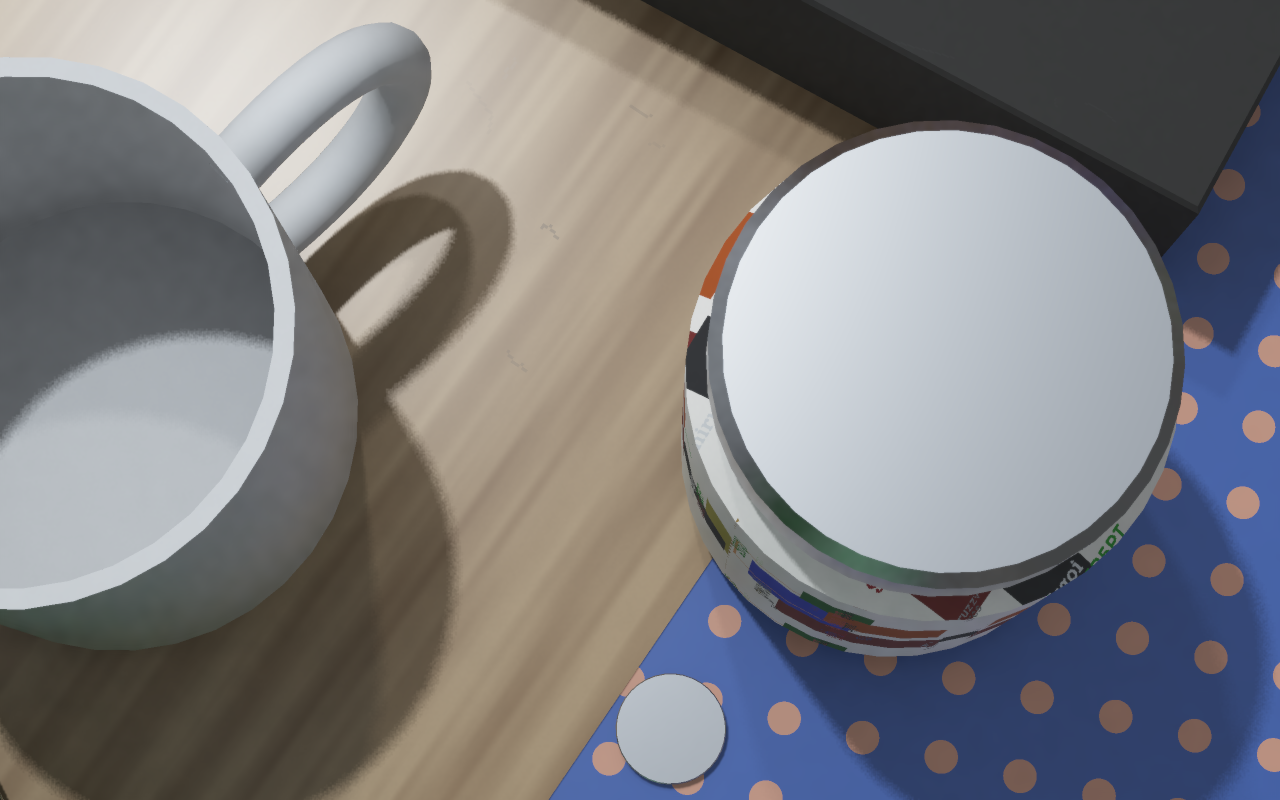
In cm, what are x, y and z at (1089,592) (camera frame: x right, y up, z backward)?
(7.8, -3.3, -45.3)

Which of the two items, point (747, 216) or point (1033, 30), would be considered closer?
point (747, 216)

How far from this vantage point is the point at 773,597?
416mm

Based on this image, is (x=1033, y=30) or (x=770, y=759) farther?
(x=770, y=759)

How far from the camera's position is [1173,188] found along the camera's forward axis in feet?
1.369

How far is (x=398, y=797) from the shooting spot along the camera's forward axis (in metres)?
0.448

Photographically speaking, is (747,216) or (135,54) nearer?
(747,216)

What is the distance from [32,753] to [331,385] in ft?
0.289

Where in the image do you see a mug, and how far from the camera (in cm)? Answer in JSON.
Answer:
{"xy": [175, 338], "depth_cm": 45.7}

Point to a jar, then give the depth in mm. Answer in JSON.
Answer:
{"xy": [927, 386], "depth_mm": 358}

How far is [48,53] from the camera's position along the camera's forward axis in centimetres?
47.0

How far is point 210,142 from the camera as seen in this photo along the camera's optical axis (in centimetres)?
38.4

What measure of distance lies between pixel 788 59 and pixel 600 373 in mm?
64

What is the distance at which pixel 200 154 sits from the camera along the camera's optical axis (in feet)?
1.293

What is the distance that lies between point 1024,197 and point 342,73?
107 mm

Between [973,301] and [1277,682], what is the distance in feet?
0.417

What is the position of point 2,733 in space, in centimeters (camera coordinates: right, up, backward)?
(-11.0, -5.8, -45.0)

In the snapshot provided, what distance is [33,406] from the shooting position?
1.495 feet

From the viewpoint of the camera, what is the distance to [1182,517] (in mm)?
455
